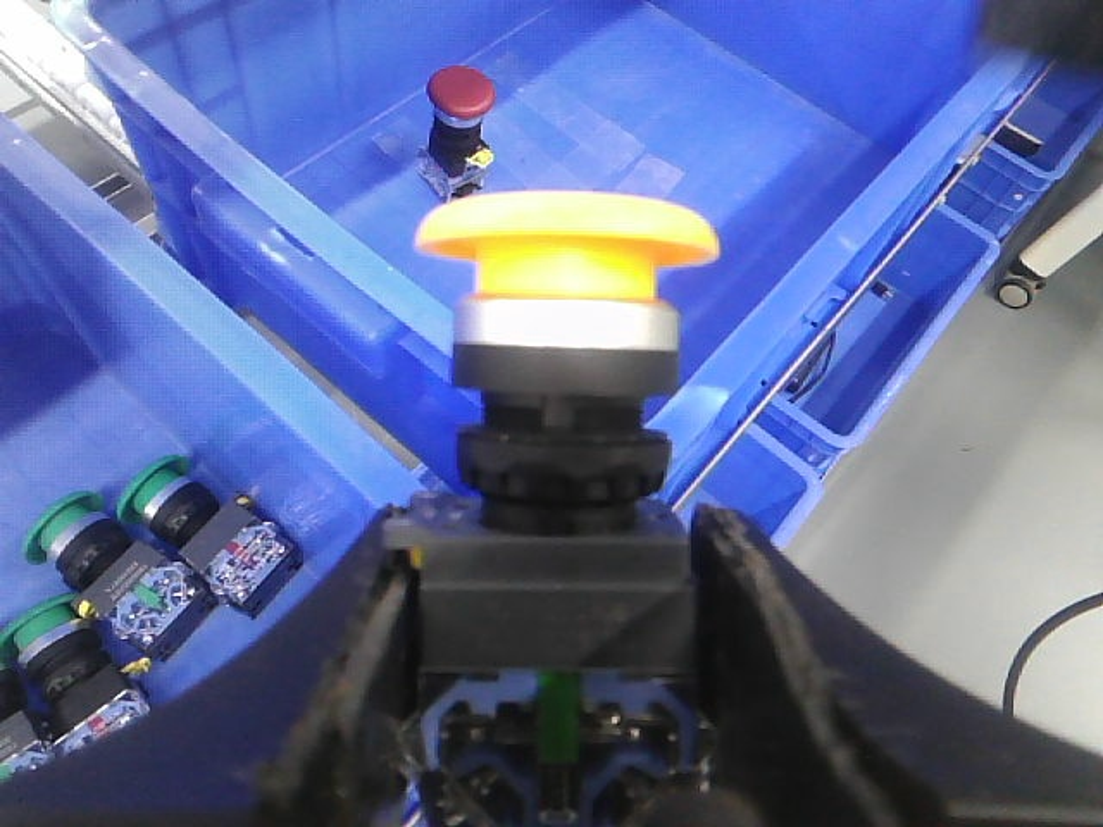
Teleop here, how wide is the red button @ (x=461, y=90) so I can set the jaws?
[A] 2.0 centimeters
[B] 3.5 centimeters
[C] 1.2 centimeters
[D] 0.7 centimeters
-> [B] 3.5 centimeters
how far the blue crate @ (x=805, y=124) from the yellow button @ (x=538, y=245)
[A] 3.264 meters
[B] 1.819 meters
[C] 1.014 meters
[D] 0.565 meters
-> [D] 0.565 meters
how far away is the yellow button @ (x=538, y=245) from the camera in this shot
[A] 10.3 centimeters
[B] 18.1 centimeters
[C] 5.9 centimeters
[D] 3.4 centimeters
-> [A] 10.3 centimeters
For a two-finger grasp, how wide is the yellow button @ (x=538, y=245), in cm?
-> 1.2 centimeters
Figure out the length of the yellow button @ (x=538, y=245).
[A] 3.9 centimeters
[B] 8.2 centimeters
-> [A] 3.9 centimeters
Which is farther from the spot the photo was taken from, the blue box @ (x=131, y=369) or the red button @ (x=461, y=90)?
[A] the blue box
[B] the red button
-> [B] the red button
